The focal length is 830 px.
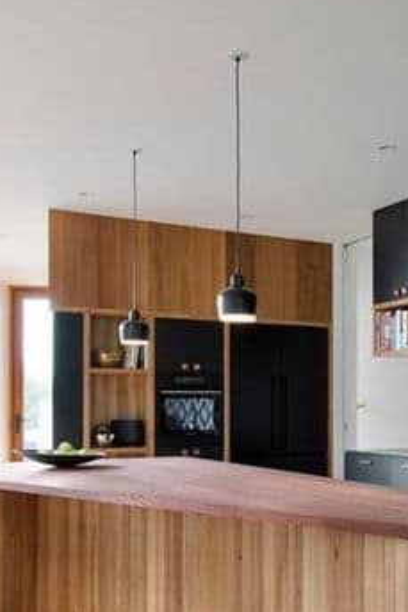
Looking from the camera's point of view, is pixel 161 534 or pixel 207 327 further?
pixel 207 327

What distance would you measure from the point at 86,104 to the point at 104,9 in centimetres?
101

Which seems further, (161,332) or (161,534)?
(161,332)

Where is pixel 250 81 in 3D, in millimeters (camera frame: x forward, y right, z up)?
(3719, 212, 945)

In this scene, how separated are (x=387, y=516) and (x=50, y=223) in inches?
181

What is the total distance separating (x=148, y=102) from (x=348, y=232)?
3.04 meters

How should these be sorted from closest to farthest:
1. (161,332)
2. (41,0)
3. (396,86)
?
(41,0)
(396,86)
(161,332)

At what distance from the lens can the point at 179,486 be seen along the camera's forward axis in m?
2.98

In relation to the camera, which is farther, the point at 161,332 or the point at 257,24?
the point at 161,332

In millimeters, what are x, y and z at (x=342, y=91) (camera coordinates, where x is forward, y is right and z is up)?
(3792, 627, 936)

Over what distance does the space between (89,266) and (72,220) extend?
352 mm

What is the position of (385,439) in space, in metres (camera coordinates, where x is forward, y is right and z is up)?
(6.28, 1.41, -1.04)

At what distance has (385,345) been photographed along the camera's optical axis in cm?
564

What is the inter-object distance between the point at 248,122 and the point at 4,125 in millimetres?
1239

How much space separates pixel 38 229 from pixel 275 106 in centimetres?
345

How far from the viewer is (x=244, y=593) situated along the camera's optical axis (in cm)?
283

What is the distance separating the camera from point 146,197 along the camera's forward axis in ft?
19.1

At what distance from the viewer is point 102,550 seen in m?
3.51

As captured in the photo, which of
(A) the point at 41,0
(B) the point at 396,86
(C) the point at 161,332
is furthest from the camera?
(C) the point at 161,332

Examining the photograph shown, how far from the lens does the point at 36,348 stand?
32.5 ft

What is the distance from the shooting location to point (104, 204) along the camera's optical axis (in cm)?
610

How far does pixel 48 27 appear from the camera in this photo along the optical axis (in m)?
3.31

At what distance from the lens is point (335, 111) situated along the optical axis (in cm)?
404
